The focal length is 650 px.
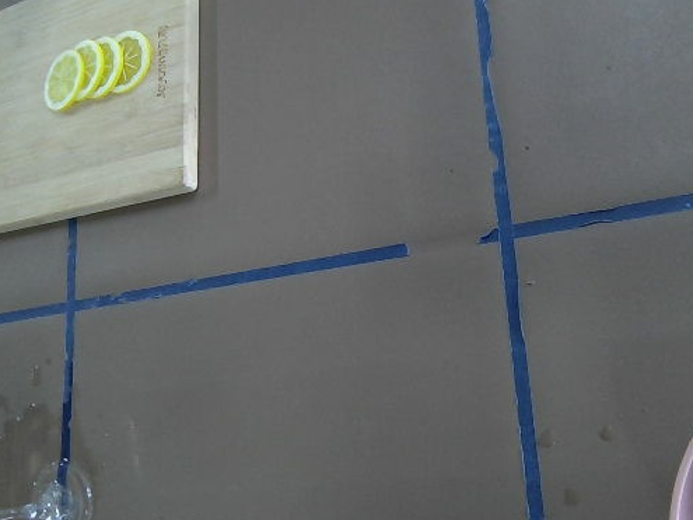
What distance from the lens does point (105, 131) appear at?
0.599 meters

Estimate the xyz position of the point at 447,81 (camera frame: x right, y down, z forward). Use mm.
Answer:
(75, -133, 483)

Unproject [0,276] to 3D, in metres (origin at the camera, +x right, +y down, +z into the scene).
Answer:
(-0.335, 0.017, 0.643)

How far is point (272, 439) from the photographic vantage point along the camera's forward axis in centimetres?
48.6

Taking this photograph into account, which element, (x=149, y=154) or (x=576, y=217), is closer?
(x=576, y=217)

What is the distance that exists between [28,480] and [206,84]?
0.381 metres

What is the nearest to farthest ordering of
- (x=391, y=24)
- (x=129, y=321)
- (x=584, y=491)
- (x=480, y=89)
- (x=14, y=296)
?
(x=584, y=491)
(x=480, y=89)
(x=391, y=24)
(x=129, y=321)
(x=14, y=296)

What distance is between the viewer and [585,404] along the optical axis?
1.304 ft

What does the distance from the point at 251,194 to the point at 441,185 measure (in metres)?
0.163

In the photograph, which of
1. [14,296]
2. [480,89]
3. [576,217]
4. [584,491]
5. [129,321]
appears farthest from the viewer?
[14,296]

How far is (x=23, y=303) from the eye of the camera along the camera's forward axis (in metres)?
0.623

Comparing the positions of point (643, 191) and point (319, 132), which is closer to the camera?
point (643, 191)

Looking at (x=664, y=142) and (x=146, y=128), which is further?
(x=146, y=128)

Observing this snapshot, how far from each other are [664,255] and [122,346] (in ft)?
1.415

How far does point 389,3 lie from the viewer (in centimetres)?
51.8

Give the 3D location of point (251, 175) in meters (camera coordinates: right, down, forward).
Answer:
(-0.079, -0.069, 0.542)

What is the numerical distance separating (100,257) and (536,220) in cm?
38.6

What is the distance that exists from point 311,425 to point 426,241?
15.8cm

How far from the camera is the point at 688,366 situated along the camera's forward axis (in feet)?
1.238

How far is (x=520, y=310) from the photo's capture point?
42.7 cm

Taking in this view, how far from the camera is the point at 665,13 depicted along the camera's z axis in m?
0.425

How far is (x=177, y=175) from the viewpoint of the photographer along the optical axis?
21.78 inches

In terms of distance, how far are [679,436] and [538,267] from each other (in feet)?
0.437
